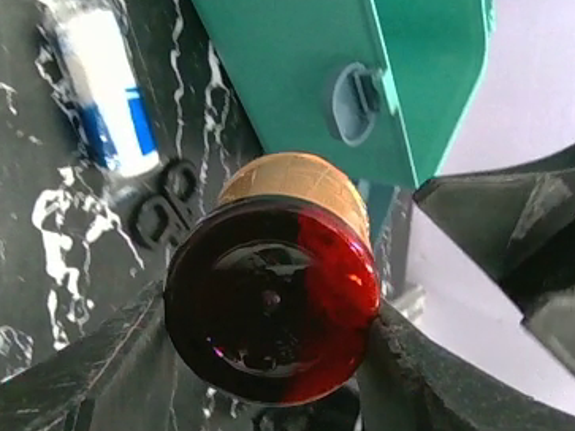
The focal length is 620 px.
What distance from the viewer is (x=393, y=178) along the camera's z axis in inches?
16.20

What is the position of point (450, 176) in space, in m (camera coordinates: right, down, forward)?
(0.067, -0.016, 0.257)

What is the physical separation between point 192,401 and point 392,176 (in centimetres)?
21.9

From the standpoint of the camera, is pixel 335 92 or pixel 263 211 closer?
pixel 263 211

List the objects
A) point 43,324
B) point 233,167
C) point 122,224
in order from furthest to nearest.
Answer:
point 233,167
point 122,224
point 43,324

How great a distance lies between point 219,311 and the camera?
0.130 m

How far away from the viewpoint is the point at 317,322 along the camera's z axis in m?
0.128

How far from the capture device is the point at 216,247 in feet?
0.413

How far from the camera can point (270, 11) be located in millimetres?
343

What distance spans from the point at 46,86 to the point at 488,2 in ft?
1.167

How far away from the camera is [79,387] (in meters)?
0.083

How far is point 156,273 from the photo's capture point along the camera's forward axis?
1.301 feet

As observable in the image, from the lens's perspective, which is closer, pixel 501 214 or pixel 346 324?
pixel 346 324

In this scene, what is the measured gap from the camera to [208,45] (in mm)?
399

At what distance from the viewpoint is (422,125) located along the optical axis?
18.45 inches

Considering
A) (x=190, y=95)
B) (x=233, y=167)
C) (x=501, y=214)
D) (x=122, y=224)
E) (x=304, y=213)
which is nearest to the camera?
(x=304, y=213)

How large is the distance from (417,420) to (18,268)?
0.272 meters

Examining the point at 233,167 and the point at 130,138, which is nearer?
the point at 130,138

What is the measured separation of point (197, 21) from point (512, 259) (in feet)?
0.768

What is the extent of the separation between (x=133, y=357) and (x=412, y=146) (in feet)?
1.266

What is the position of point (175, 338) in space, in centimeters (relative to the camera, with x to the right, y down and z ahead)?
(-2.4, 2.6, 13.2)

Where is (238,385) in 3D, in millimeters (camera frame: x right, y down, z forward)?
(-11, 37, 134)
